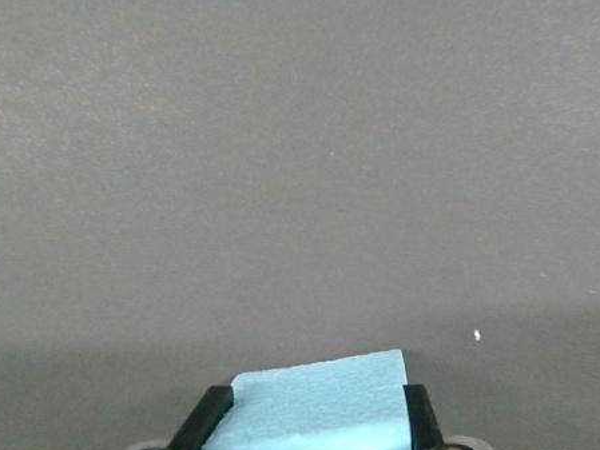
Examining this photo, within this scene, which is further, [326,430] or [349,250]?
[349,250]

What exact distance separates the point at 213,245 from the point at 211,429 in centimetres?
6.4

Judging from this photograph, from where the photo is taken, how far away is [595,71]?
0.168 metres

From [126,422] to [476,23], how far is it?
183 mm

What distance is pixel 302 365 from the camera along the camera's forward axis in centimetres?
17.9

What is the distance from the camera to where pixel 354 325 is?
17.6 cm

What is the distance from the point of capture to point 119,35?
183 millimetres

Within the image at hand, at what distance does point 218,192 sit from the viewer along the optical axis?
0.590ft

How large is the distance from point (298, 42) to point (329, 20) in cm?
1.3

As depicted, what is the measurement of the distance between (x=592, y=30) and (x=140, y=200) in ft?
0.540

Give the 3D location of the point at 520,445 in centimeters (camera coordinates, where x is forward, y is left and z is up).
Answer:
(17.1, -7.7, -7.7)

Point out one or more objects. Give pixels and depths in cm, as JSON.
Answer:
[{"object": "blue block", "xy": [306, 446], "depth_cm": 12.3}]

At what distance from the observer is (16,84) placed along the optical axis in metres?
0.189

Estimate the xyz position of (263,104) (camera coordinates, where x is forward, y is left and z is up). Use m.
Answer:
(0.178, 0.012, 0.041)

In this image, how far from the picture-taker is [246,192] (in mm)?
179

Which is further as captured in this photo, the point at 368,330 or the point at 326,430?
the point at 368,330

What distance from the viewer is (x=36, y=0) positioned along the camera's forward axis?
0.186 metres
